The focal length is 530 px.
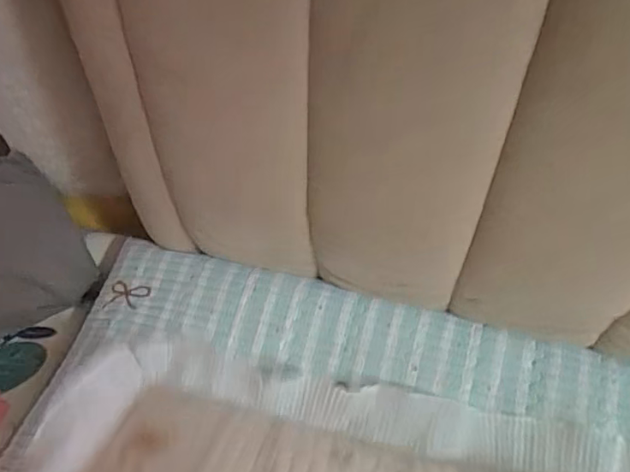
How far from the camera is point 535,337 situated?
0.577 metres

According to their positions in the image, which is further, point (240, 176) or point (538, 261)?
point (240, 176)

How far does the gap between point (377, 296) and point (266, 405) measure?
17.2cm

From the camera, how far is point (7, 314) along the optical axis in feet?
2.111

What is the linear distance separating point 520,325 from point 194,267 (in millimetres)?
369

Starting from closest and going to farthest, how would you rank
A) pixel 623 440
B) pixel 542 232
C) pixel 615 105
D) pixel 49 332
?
pixel 615 105 → pixel 542 232 → pixel 623 440 → pixel 49 332

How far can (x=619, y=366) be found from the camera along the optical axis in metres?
0.551

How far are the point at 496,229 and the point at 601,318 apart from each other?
15.0 cm

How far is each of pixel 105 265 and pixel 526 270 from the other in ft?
1.694

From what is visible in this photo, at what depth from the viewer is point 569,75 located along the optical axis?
35.6 centimetres

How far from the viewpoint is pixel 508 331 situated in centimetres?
58.1

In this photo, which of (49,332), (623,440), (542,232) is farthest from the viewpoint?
(49,332)

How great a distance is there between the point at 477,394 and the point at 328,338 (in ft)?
0.539

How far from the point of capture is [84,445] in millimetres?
416

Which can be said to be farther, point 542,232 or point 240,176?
point 240,176

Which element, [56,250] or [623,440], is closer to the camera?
[623,440]

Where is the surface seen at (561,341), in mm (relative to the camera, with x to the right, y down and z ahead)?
(263, 114, 574)

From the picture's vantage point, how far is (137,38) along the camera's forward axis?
44.3 cm

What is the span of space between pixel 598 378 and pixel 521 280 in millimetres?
161

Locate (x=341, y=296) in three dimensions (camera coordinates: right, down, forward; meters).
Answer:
(0.030, 0.069, 0.601)

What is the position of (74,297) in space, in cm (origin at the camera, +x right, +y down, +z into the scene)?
(-31.0, 8.1, 67.6)

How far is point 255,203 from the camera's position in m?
0.567

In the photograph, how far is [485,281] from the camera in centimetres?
51.5
